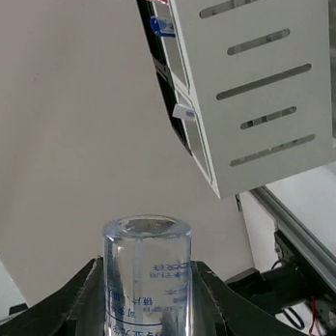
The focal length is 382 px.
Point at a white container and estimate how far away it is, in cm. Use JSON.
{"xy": [266, 87], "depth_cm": 30.4}
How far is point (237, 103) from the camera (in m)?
0.308
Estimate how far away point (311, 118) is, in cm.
32.2
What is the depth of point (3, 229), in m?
0.790
